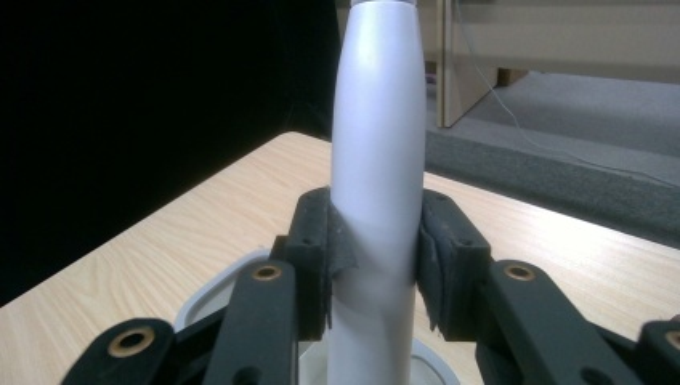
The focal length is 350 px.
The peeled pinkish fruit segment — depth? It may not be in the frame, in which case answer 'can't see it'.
can't see it

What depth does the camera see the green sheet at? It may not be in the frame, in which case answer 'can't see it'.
can't see it

At which pixel can you see a thick white handle, and how far away, in inches? It may not be in the frame, in which case answer 'can't see it'.
x=377, y=161, 3.3 inches

